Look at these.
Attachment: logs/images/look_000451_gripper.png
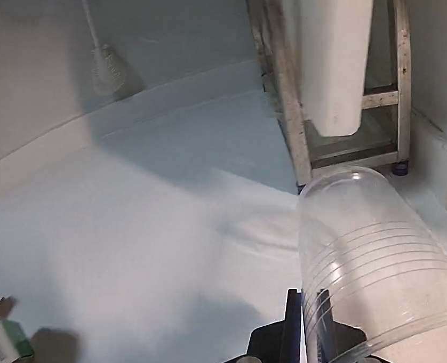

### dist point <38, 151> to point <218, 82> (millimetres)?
Around 290mm.

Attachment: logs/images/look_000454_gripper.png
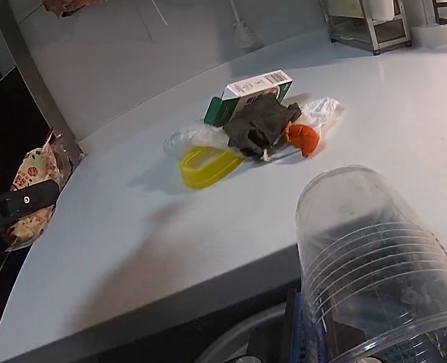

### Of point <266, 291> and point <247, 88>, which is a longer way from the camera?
The farther one is point <247, 88>.

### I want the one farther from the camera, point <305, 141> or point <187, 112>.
Point <187, 112> is farther.

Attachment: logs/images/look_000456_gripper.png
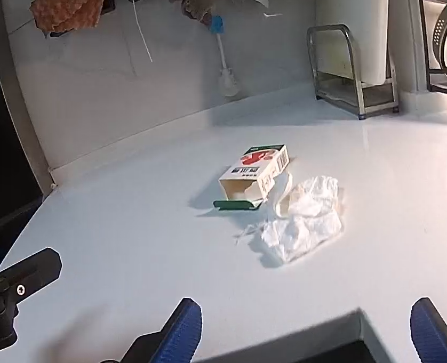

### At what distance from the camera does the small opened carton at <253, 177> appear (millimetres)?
Looks like 363mm.

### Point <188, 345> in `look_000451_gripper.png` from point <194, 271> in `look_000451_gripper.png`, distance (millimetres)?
Looks like 50mm.

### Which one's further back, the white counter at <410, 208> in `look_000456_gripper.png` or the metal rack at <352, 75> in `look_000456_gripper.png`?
The metal rack is the more distant one.

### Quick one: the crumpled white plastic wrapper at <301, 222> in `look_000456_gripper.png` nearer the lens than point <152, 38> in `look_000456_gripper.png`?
Yes.

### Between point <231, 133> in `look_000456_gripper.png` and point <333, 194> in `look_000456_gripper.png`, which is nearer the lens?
Point <333, 194> in `look_000456_gripper.png` is the nearer one.

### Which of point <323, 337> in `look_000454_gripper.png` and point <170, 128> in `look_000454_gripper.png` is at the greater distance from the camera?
Point <170, 128> in `look_000454_gripper.png`, by depth.

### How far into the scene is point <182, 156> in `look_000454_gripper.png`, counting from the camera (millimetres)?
It's 398mm away.

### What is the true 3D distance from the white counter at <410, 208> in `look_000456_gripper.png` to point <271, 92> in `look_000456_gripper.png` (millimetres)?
Approximately 509mm.

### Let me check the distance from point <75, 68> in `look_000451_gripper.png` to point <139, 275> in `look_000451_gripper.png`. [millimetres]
Roughly 314mm.

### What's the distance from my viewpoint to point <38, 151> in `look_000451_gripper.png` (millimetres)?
447mm, roughly.

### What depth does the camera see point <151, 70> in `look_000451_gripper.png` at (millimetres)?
Its depth is about 394mm.

